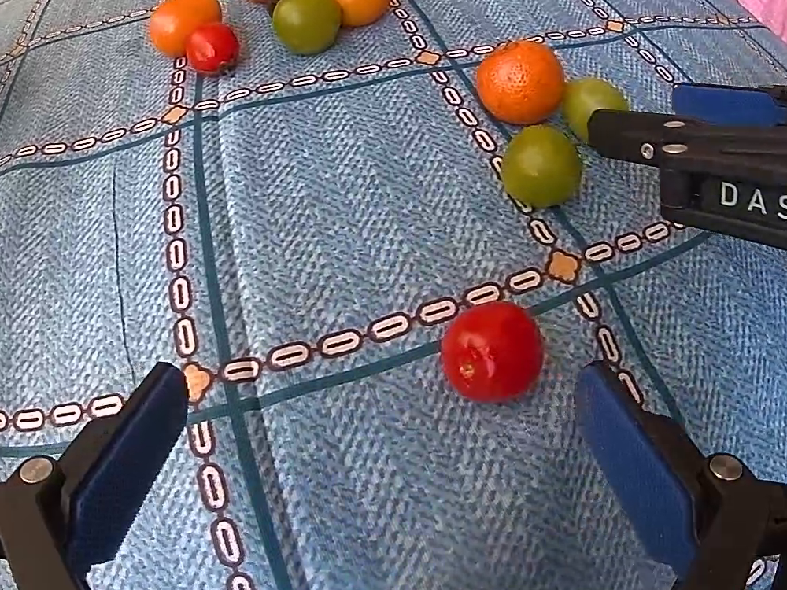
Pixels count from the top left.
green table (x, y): not found
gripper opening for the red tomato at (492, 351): 29 mm
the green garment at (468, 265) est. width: can't see any green garment
